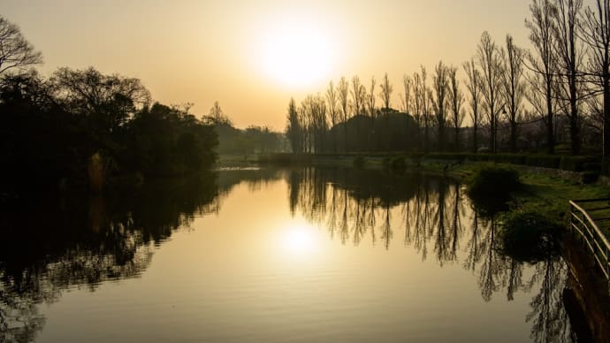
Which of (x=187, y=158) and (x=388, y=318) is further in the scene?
(x=187, y=158)

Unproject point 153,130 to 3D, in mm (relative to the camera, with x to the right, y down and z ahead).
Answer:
(-14495, -3930, 47844)

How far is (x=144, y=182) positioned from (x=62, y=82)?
11.1 metres

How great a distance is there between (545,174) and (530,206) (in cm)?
1430

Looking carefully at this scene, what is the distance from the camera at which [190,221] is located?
2141 centimetres

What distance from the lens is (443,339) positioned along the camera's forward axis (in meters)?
8.16

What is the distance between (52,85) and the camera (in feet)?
122

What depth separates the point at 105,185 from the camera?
35.4 meters

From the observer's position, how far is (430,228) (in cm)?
1905

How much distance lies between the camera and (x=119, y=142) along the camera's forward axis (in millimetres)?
44438

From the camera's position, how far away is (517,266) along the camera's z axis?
12.8 m

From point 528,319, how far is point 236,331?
5.28 meters

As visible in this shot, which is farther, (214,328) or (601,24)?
(601,24)

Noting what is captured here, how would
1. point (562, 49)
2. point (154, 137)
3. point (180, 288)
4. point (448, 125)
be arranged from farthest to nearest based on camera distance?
point (448, 125) → point (154, 137) → point (562, 49) → point (180, 288)

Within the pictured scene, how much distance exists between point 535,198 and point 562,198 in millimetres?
1626

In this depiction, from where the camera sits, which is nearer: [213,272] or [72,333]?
[72,333]

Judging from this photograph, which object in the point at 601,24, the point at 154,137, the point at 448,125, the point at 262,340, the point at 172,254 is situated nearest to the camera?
the point at 262,340

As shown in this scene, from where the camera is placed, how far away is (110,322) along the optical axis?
9141 mm

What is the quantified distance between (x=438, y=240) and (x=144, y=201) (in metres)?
18.2

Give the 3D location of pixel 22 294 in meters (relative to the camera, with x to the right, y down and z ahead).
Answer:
(-6.18, 2.70, 10.95)

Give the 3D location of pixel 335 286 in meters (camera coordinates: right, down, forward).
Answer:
(0.69, 2.61, 11.30)

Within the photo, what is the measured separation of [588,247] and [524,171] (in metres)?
23.9

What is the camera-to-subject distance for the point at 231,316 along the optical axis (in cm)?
935
